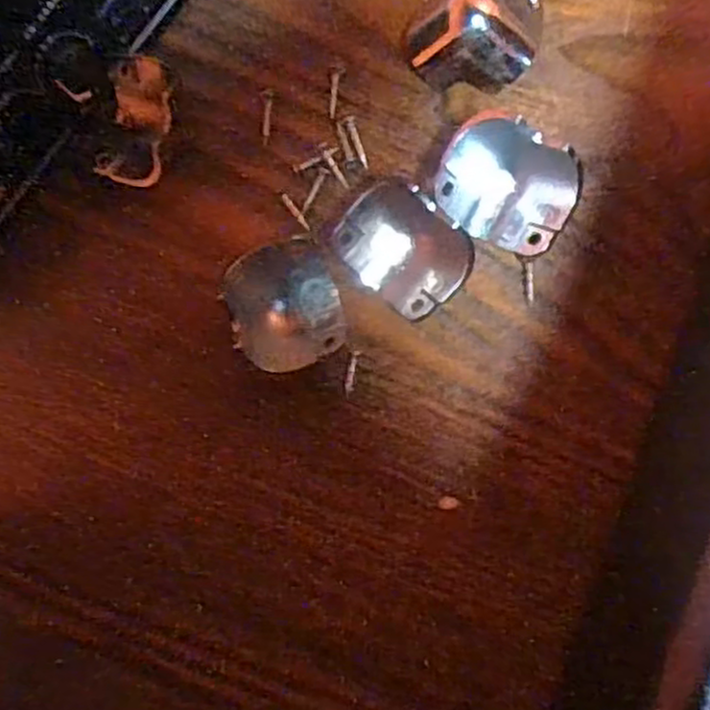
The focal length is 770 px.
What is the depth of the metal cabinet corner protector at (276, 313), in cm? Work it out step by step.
Edges: (266, 244), (300, 370)
Actual size ~ 3.6 cm
Apparent size = sqrt((300 - 266)**2 + (370 - 244)**2) = 131 px
Distance from the camera = focal length * actual size / apparent size = 770 * 3.6 / 131 = 21.2 cm
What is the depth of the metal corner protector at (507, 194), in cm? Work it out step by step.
Edges: (446, 147), (568, 220)
Actual size ~ 3.8 cm
Apparent size = sqrt((568 - 446)**2 + (220 - 147)**2) = 142 px
Distance from the camera = focal length * actual size / apparent size = 770 * 3.8 / 142 = 20.6 cm
